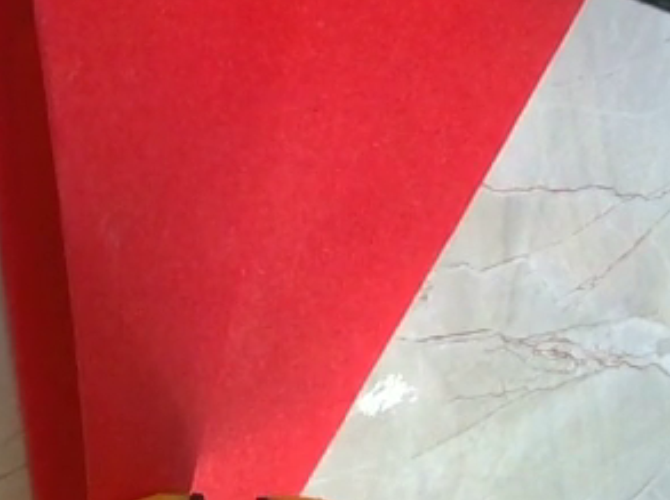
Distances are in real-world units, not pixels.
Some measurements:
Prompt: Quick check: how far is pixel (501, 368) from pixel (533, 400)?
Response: 1.5 centimetres

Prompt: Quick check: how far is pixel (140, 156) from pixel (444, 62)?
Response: 4.5 centimetres

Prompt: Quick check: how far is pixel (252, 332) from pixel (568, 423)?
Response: 9.2 centimetres

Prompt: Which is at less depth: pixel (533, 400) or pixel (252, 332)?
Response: pixel (252, 332)

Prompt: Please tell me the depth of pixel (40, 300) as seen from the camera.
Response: 8.3 centimetres

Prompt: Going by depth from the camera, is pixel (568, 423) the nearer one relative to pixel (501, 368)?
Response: no

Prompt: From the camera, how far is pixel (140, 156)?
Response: 8.4 centimetres

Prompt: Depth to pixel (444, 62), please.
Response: 11.2 centimetres

